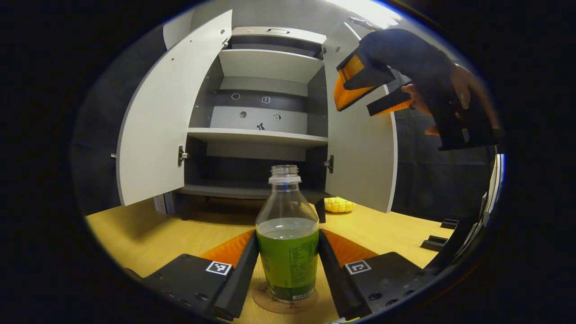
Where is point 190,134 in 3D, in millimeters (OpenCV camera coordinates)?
(-321, -110, 387)

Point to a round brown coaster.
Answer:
[283, 305]

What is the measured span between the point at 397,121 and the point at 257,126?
105.3 centimetres

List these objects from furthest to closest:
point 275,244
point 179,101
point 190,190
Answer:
point 190,190 → point 179,101 → point 275,244

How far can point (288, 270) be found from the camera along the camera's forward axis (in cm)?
9.6

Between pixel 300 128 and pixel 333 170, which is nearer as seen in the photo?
pixel 333 170

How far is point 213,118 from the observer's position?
643mm

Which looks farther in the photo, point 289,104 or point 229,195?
point 289,104

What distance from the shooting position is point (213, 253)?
8.0 centimetres

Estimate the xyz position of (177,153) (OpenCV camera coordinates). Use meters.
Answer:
(-0.310, -0.032, 0.319)

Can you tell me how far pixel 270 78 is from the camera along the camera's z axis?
27.12 inches

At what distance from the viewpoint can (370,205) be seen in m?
0.260

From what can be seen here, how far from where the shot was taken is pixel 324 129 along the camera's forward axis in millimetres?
530

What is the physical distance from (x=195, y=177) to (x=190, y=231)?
241 millimetres

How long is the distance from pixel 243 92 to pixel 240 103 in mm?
77

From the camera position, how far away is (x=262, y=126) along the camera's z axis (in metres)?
0.705

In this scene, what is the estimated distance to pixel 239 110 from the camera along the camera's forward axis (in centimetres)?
67.2

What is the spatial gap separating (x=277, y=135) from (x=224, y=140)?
254 mm
